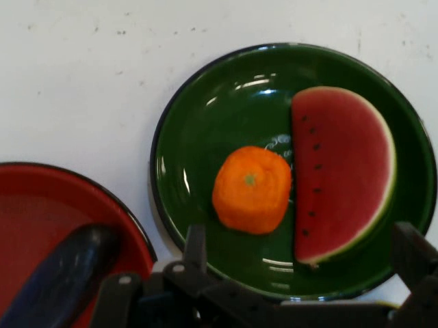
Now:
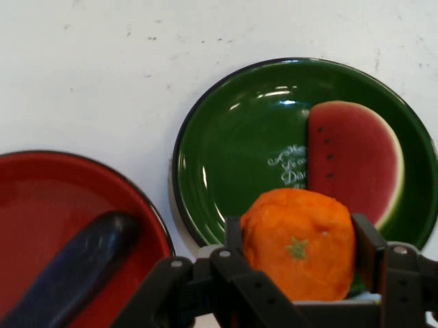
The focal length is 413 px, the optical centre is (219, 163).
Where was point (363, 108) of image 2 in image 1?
[347, 92]
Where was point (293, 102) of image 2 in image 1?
[275, 91]
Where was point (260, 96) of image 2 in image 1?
[238, 86]
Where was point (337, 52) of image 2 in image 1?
[316, 35]
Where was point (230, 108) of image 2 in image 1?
[208, 103]
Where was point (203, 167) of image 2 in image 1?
[184, 169]
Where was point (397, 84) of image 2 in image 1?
[382, 64]
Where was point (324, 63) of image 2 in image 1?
[304, 48]
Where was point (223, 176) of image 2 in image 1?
[206, 175]
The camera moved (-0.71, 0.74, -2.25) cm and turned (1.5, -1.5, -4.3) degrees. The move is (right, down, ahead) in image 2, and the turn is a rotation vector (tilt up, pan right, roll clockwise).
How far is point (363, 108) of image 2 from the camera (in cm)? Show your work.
Match in image 1: (347, 92)
Lens distortion: small
Corrected for the turn = (347, 92) rotated by (-1.5, 1.5, 4.3) degrees = (363, 113)
Shift in y = 113 − 108 = 5 px, too small to triangulate
Depth by eye ≈ 36.2 cm
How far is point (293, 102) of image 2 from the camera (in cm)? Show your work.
Match in image 1: (275, 91)
Lens distortion: small
Corrected for the turn = (275, 91) rotated by (-1.5, 1.5, 4.3) degrees = (291, 107)
Shift in y = 107 − 102 = 5 px, too small to triangulate
Depth by eye ≈ 40.7 cm
